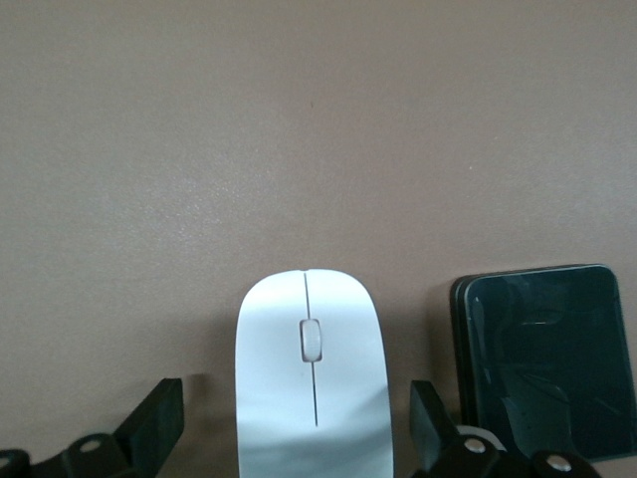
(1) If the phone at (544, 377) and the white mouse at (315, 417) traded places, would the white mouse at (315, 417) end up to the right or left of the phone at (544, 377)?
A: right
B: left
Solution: A
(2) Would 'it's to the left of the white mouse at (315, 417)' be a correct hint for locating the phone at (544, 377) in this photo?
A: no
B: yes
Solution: A
